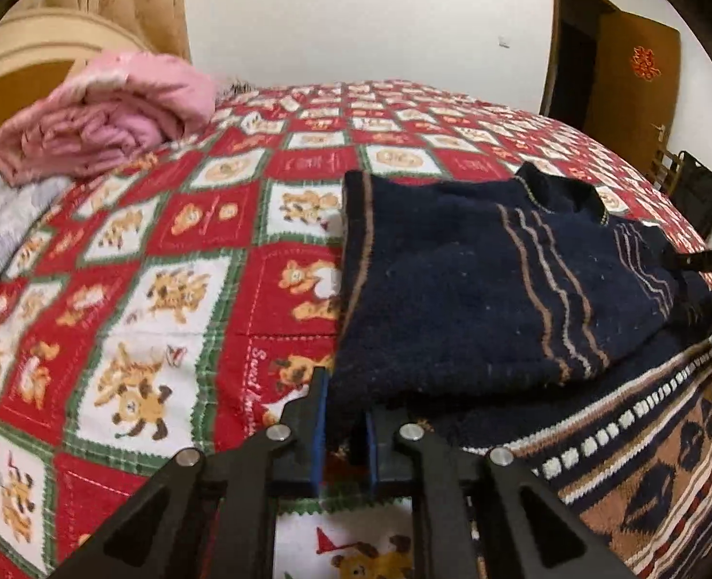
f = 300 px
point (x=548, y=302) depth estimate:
0.139 meters.
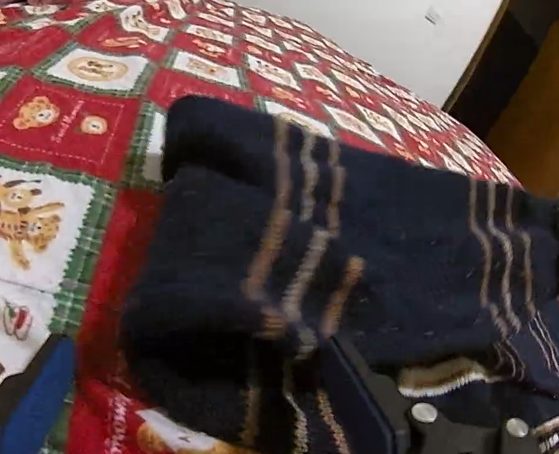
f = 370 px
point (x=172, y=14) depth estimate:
0.517 meters.
